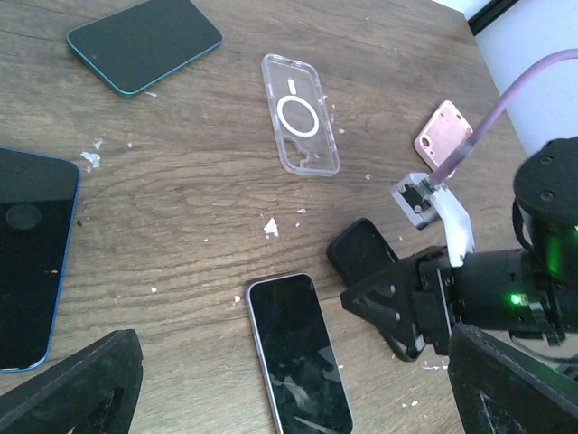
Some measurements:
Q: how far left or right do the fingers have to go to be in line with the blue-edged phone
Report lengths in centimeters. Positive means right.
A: -17.6
